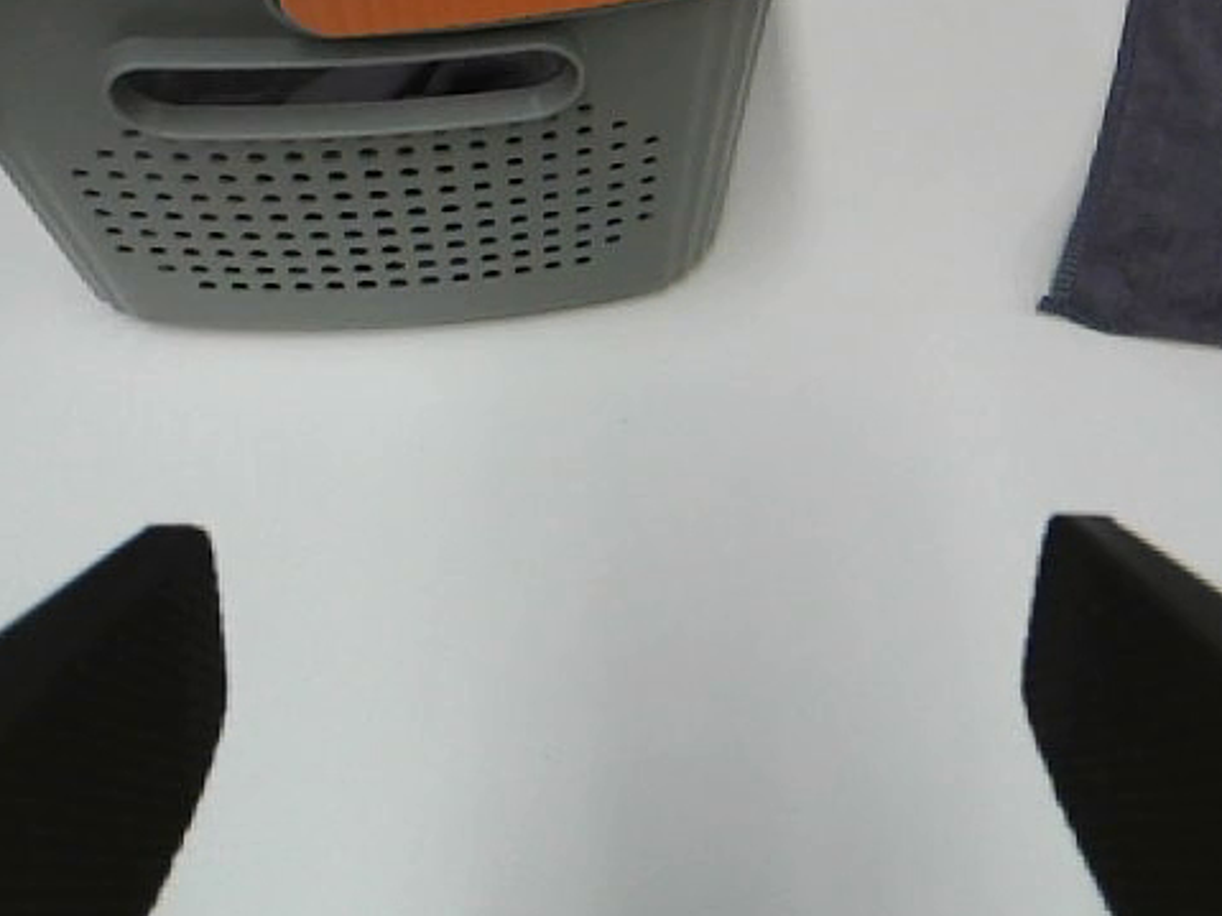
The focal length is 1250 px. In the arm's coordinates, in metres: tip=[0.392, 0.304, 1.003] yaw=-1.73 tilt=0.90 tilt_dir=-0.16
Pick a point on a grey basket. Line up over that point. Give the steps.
Grey basket: pixel (557, 192)
Going straight down, the gripper lands at: (585, 887)
Gap right in the picture ≈ -0.014 m
Gap up in the picture ≈ 0.184 m
Picture right, in the arm's axes = (cos(yaw), sin(yaw)) = (cos(-1.73), sin(-1.73)) = (-0.159, -0.987)
Picture up, in the arm's axes = (-sin(yaw), cos(yaw)) = (0.987, -0.159)
Move = gap right × picture right + gap up × picture up = -0.014 × (-0.159, -0.987) + 0.184 × (0.987, -0.159) = (0.184, -0.015) m
Goal = tip + move = (0.392, 0.304) + (0.184, -0.015) = (0.576, 0.289) m
Distance to move = √(0.184² + (-0.015)²) = 0.185 m
Lined up before the move (within 0.02 m)? 0.185 ≥ 0.02, so no
